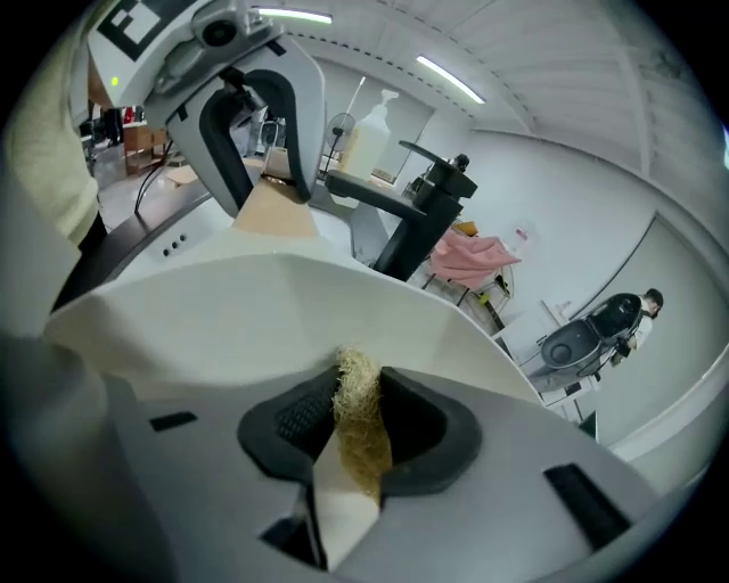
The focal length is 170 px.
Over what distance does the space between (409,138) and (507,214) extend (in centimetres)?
299.7

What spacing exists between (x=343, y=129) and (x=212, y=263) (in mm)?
4263

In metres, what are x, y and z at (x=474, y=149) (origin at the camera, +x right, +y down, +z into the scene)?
(2.515, -3.049, 2.878)

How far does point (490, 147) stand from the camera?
2.502 meters

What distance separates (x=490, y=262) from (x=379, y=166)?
3.798 meters

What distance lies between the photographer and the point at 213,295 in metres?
0.063

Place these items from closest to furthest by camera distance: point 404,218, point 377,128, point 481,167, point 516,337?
point 404,218 < point 377,128 < point 516,337 < point 481,167

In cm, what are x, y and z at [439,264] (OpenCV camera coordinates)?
(84.3, -22.3, 180.3)

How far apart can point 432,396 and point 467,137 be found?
17.796 ft

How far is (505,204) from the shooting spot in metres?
2.249

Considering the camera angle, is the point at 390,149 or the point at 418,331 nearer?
the point at 418,331

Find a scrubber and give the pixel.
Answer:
[362, 450]

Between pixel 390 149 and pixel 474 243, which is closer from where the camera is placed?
pixel 474 243

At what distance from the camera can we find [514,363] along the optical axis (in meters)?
0.101

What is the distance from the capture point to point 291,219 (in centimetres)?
9.9

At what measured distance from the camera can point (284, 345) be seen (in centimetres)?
9.3

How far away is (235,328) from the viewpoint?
0.242ft

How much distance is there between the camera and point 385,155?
3.718 m
